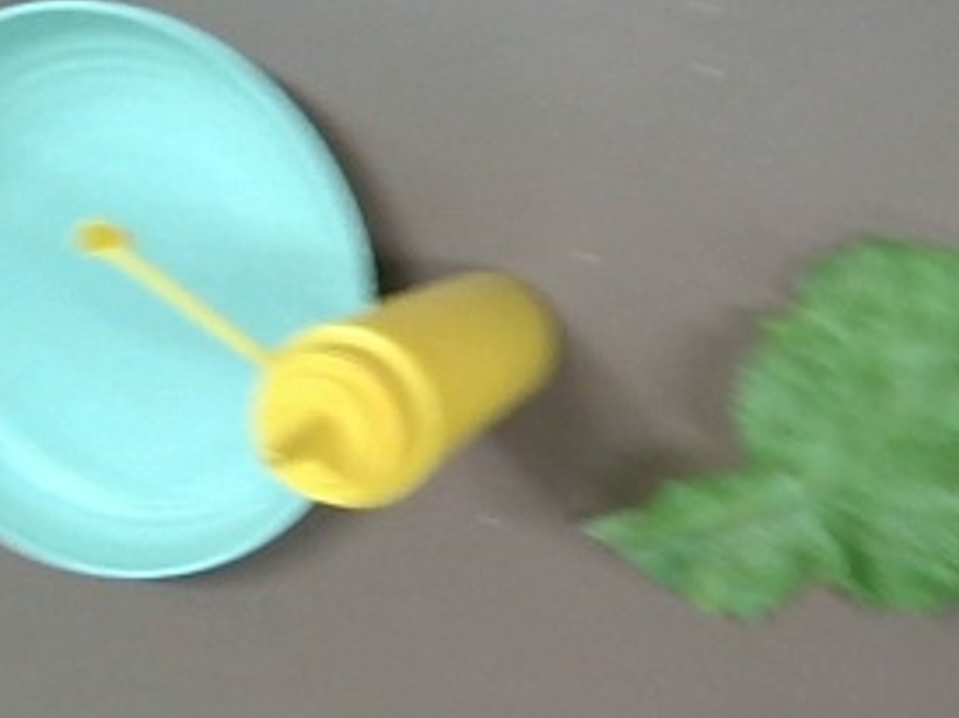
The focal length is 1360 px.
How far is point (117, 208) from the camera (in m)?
0.475
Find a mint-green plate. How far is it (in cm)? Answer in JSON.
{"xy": [40, 390], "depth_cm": 49.6}
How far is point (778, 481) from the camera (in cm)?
45.9
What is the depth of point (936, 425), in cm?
45.0
